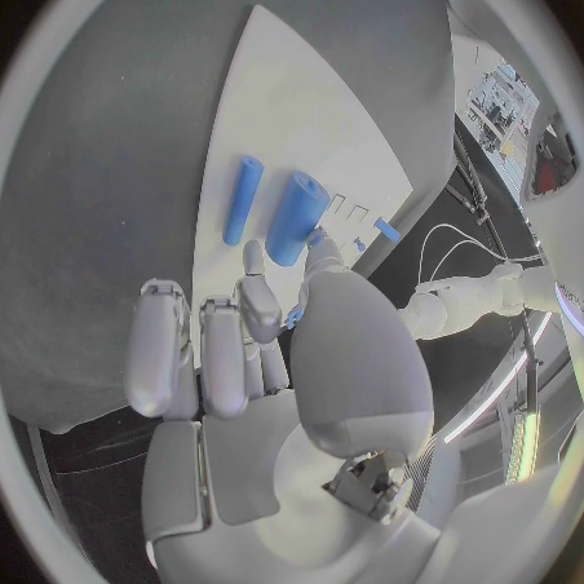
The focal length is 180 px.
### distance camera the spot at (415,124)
147 mm

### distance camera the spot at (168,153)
65 mm

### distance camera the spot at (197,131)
67 mm

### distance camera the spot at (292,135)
96 mm

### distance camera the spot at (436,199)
537 mm

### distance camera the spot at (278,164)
107 mm

